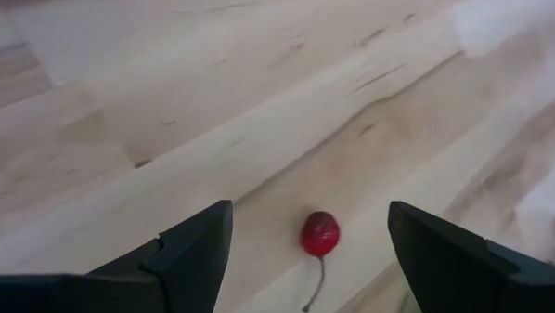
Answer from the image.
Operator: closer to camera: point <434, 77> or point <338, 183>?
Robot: point <338, 183>
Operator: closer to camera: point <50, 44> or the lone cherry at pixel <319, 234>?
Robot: point <50, 44>
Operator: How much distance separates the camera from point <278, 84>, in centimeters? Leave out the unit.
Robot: 16.2
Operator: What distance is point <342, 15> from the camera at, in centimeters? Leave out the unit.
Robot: 17.6
